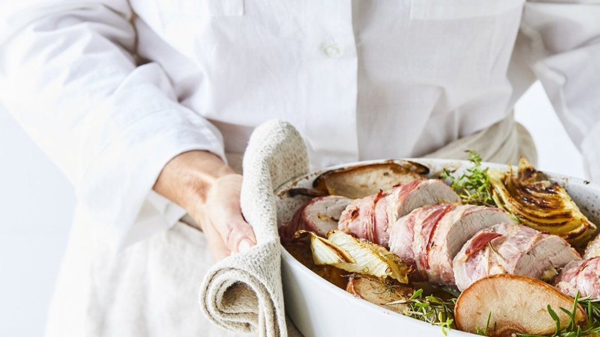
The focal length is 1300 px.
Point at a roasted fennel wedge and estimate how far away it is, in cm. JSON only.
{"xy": [541, 203], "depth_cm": 92.3}
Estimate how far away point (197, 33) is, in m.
1.099
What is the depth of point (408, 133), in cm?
118.8
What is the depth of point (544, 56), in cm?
129.7
